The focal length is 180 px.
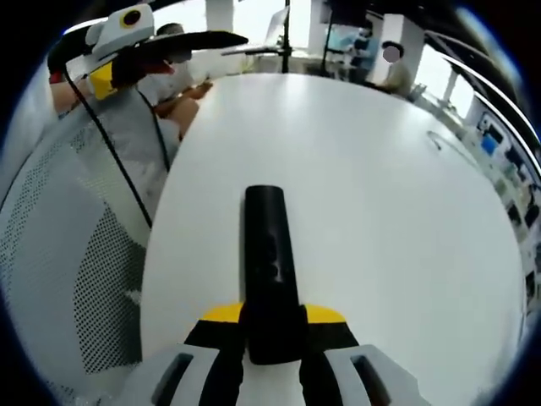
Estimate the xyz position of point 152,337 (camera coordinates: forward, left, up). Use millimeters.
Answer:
(98, 99, -101)

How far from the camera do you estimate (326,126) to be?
0.28m

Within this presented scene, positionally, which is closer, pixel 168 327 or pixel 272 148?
pixel 168 327

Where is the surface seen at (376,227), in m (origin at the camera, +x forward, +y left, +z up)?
(0.164, -0.110, -0.012)

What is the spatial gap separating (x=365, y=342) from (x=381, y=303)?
0.125ft

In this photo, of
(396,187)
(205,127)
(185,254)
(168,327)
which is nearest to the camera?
(168,327)

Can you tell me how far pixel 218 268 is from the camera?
0.453ft

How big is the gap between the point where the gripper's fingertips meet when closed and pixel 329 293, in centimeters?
3.6

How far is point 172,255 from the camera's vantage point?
0.462 ft

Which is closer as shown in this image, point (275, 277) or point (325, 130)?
point (275, 277)

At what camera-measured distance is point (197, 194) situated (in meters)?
0.18

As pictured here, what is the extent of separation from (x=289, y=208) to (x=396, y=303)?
14.2 cm

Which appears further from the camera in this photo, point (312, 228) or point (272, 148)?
point (272, 148)

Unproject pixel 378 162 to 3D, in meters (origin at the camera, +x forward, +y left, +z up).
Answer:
(0.227, -0.161, 0.081)

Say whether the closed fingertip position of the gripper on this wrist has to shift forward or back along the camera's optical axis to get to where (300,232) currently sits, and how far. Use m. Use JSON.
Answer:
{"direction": "forward", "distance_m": 0.032}

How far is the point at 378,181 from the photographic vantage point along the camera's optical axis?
0.20 m

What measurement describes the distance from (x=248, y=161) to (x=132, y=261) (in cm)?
18.7

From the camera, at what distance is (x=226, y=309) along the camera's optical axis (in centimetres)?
9.1

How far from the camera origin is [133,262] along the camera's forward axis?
15.6 centimetres

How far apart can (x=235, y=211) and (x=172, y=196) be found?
0.08m

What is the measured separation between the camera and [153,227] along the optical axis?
0.508ft

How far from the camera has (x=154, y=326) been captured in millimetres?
104

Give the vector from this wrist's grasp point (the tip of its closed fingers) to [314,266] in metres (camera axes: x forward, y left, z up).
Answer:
(0.014, -0.025, 0.013)

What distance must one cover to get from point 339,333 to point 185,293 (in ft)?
0.38

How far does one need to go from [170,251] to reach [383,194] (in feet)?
0.80

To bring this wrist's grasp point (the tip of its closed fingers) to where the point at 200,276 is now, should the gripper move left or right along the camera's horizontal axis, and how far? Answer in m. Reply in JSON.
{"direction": "left", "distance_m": 0.070}

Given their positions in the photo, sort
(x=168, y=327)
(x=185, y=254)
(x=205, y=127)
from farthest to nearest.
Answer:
(x=205, y=127) → (x=185, y=254) → (x=168, y=327)
